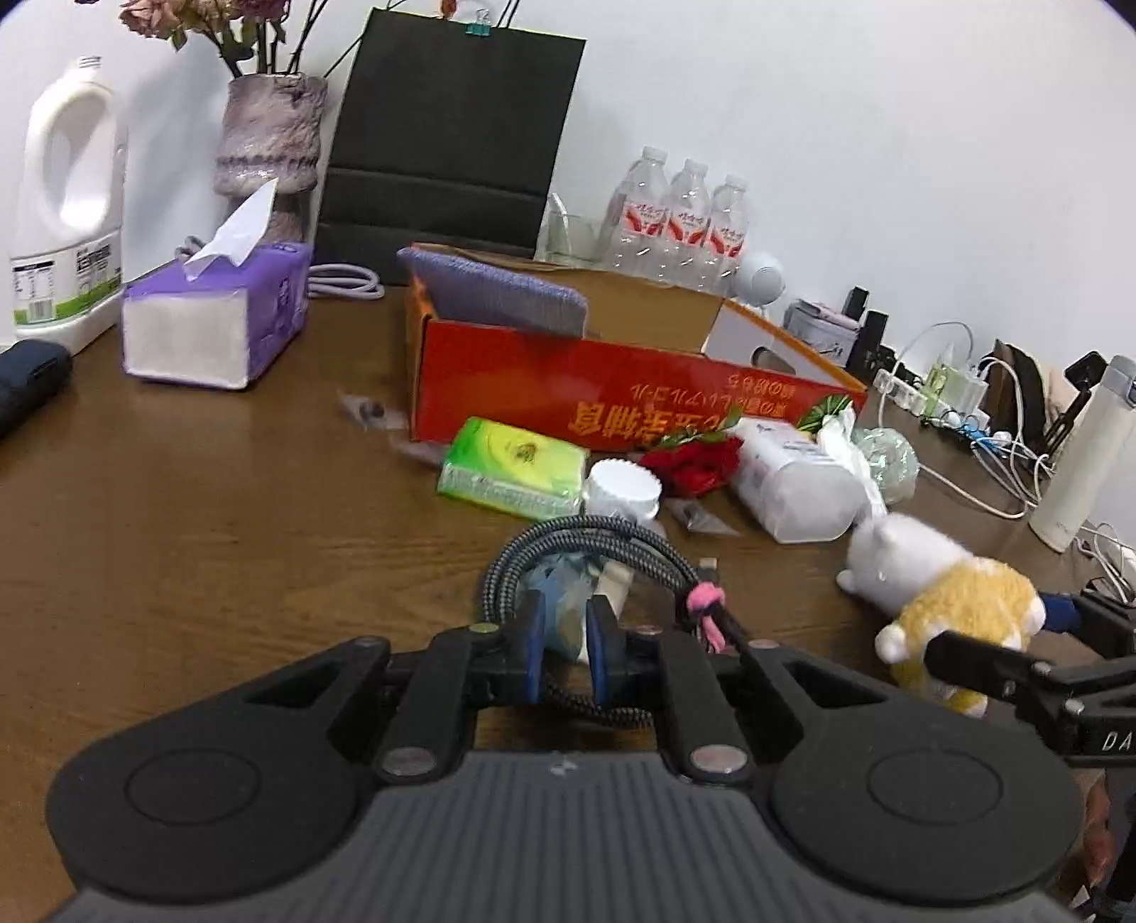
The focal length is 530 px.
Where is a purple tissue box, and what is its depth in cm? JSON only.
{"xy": [219, 328], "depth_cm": 25.7}
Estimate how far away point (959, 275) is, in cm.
79.9
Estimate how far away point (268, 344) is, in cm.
30.4
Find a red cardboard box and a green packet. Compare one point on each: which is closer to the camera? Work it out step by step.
Red cardboard box: at (637, 379), depth: about 28.8 cm
Green packet: at (498, 466), depth: about 24.3 cm
Comparison: 24.3 < 28.8
Closer to the camera: green packet
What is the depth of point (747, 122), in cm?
61.2
